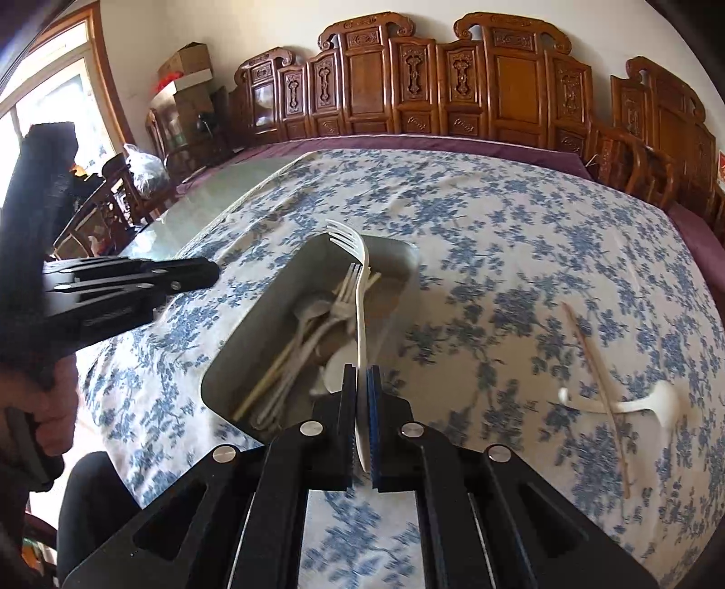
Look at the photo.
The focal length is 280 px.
### Work out how far the loose chopstick located at (594, 371) is from the camera's viewpoint. Answer in cm. Digits only.
18.4

### What's the spatial distance between the metal tray located at (227, 363) and the loose chopstick located at (594, 371), in cm? Digits only.
32.6

### depth from camera for the metal tray located at (227, 363)
Answer in cm. Digits only.
20.9

### Does point (545, 101) appear deeper in the image than point (410, 502)? (yes/no)
yes

### Quick one: depth of point (320, 131), in cm? Digits only.
129.4

### So how far away from us is point (174, 282) in this picture, in cm? Digits only.
13.8

### At what distance from the camera does point (453, 398) appear, in cm? Digits only.
20.3

### Depth to point (393, 191), please. Answer in cm. Digits only.
44.6

